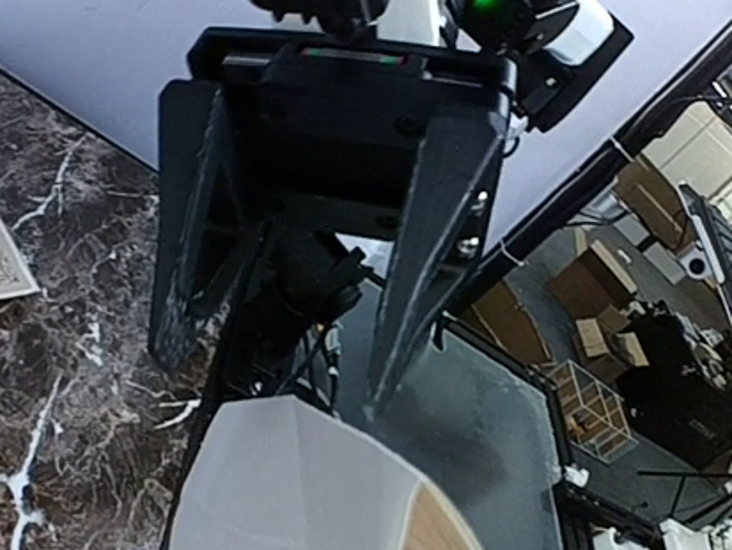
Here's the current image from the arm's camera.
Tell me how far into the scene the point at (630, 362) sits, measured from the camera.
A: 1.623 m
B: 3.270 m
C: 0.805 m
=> B: 3.270 m
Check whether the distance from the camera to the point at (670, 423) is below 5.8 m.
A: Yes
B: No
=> A: Yes
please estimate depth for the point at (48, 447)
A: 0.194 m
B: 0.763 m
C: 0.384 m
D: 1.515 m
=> C: 0.384 m
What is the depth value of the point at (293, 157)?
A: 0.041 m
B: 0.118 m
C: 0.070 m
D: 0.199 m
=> D: 0.199 m
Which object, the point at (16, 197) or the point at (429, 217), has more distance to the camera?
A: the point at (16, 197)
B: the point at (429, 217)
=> A: the point at (16, 197)
